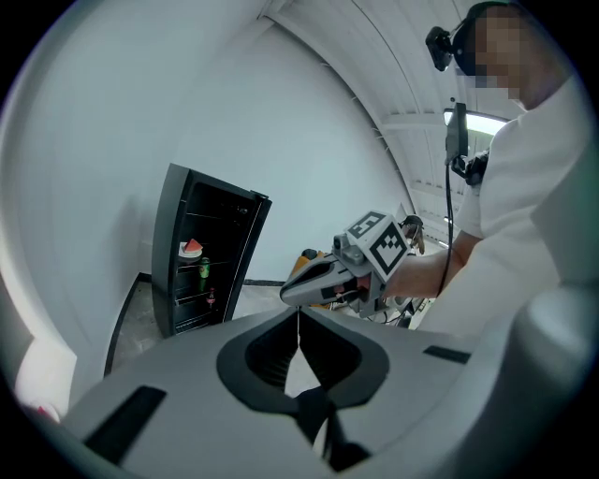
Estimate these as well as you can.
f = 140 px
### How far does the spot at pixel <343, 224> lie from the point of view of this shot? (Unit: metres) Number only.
2.145

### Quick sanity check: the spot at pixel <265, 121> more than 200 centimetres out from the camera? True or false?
False

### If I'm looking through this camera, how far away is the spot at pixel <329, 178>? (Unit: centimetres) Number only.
165.5

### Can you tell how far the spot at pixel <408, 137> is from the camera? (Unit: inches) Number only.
61.5

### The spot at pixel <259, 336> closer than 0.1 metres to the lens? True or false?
True

